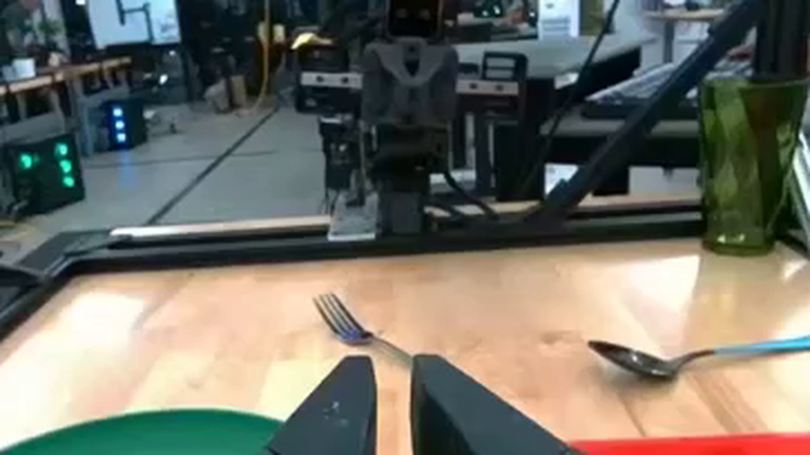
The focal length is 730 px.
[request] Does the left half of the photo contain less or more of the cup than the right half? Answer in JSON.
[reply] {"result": "less"}
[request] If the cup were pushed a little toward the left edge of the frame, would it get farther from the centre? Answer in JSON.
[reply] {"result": "no"}
